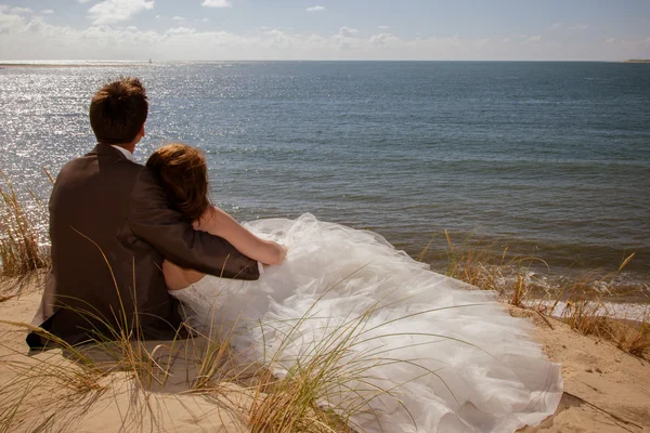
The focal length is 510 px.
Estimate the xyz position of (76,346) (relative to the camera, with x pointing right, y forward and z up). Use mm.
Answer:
(-1630, 3338, -856)

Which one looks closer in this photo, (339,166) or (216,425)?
(216,425)

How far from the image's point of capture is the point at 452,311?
12.1 ft

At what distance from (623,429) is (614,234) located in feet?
26.3

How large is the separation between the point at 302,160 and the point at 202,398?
53.1 feet

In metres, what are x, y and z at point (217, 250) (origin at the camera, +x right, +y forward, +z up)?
(-0.71, 3.36, -0.23)

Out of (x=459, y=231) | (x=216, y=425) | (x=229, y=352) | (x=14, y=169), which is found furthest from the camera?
(x=14, y=169)

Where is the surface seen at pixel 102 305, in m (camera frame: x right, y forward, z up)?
(-1.47, 3.37, -0.59)

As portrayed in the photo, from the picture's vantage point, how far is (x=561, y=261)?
8.81 metres

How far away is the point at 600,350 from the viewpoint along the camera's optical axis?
4406 mm

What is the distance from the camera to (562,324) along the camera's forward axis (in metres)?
4.89

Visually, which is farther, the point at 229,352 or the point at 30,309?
the point at 30,309

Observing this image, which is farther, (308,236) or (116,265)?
(308,236)

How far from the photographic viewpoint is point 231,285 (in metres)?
3.71

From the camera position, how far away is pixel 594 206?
39.8 ft

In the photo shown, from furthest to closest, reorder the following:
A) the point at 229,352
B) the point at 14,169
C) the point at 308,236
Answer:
the point at 14,169 > the point at 308,236 > the point at 229,352

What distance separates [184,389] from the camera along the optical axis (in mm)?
2908

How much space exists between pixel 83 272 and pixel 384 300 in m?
2.06

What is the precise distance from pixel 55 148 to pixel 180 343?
74.1 feet

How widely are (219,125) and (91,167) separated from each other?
29236 mm

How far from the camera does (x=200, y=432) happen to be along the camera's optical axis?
2.40 meters

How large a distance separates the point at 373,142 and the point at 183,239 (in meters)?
20.6

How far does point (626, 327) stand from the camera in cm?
491
